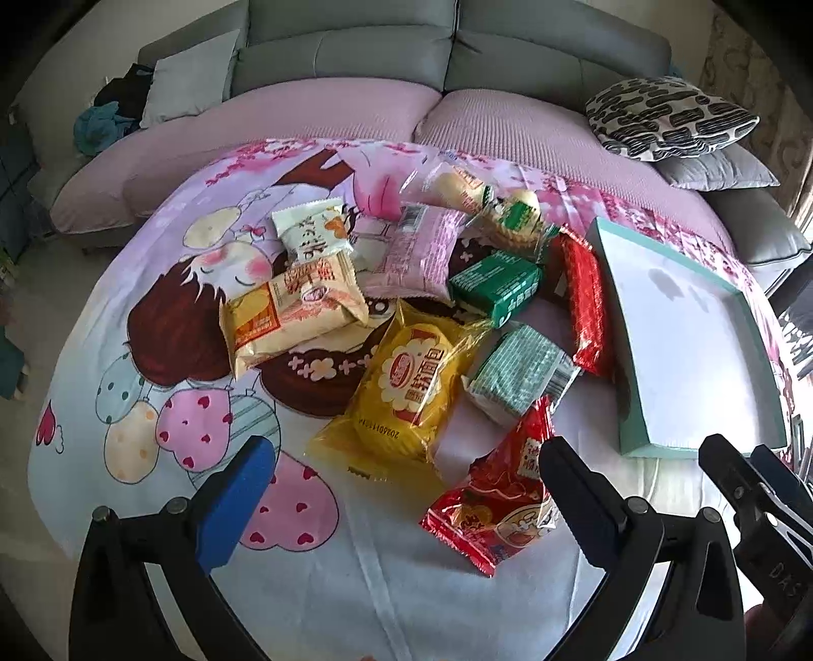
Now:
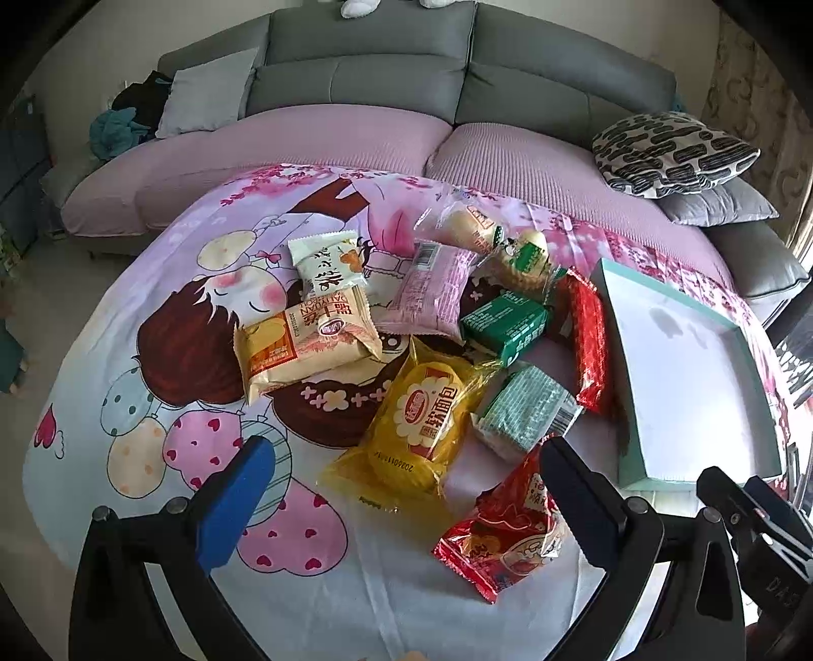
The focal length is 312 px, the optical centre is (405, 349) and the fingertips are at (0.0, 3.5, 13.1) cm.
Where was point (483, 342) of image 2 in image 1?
[473, 302]
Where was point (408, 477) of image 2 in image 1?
[396, 444]
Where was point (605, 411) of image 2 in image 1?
[604, 373]
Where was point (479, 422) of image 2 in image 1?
[471, 385]
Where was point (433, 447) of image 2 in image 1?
[420, 412]
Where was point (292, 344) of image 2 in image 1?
[276, 314]
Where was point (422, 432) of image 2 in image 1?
[408, 396]
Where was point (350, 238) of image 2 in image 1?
[335, 206]
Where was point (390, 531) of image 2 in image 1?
[380, 501]
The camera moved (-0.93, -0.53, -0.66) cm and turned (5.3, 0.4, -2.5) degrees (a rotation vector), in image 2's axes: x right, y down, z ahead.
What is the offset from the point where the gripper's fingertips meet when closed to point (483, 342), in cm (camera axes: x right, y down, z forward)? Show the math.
Match in image 1: (473, 302)
Lens distortion: small
Corrected for the turn = (473, 302) rotated by (-5.3, -0.4, 2.5) degrees = (471, 334)
Disparity in x = 471 - 483 = -12 px
Pixels from centre = 471 - 405 = 66 px
Depth = (focal length * move right - pixels from centre * move ahead) / disparity = (312 * (-0.93) - 66 * (-0.66)) / (-12) = (-290.16 - (-43.56)) / (-12) = -246.6 / (-12) = 20.6 cm
Right of the camera ~ 5.3 cm
Down from the camera ~ -0.5 cm
Offset = (right, down, depth) - fingertips = (5.3, -0.5, 20.6) - (0.0, 3.5, 13.1) = (5.3, -4.0, 7.5) cm
Between the fingers? no
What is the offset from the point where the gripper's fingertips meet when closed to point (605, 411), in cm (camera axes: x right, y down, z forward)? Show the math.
Match in image 1: (604, 373)
Lens distortion: too large to triangulate
Estimated depth ~ 19.2 cm
Right of the camera ~ 14.7 cm
Down from the camera ~ 4.5 cm
Offset = (right, down, depth) - fingertips = (14.7, 4.5, 19.2) - (0.0, 3.5, 13.1) = (14.7, 1.0, 6.1) cm
Between the fingers? no
